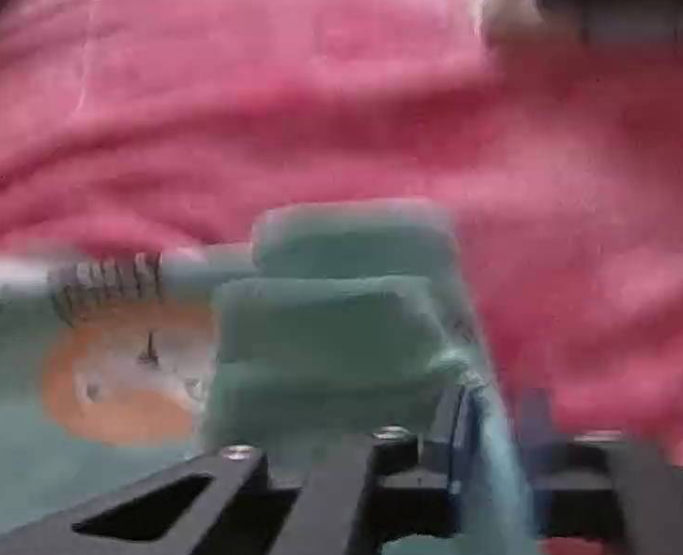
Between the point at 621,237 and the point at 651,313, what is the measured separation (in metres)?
0.036

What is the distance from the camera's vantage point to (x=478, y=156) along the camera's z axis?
0.272 m

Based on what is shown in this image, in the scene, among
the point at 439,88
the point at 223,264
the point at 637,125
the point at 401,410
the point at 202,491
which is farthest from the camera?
the point at 439,88

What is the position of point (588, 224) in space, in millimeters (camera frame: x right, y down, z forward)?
(87, -19, 236)

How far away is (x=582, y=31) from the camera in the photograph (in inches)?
10.96

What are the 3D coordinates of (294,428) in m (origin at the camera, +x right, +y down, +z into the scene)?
(-0.013, 0.040, 0.183)

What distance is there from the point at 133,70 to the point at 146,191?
5.76 inches

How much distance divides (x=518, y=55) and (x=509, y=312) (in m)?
0.152

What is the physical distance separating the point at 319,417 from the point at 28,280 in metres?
0.133

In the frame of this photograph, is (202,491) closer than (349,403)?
Yes

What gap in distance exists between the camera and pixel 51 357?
0.737ft

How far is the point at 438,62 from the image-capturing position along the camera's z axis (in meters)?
0.332

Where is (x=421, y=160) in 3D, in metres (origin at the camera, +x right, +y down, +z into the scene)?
(0.031, -0.047, 0.276)

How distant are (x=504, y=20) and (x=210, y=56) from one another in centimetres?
17.4

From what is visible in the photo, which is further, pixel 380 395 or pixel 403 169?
pixel 403 169

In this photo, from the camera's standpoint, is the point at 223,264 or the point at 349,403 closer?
the point at 349,403

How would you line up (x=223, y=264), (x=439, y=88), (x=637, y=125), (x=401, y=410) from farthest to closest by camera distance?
(x=439, y=88), (x=637, y=125), (x=223, y=264), (x=401, y=410)

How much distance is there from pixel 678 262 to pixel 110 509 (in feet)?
0.650

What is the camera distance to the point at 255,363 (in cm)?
19.4

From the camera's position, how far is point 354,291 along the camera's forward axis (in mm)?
195

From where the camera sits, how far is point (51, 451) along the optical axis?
0.667 feet

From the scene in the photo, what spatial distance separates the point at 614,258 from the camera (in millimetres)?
224

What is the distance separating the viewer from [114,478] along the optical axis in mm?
192
